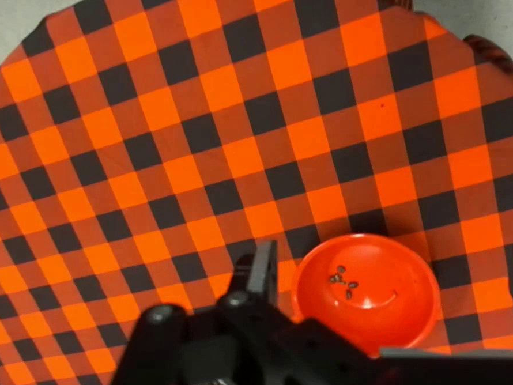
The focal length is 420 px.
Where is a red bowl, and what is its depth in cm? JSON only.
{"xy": [384, 316], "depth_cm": 51.9}
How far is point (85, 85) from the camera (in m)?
0.50
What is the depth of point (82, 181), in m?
0.54
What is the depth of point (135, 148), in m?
0.52
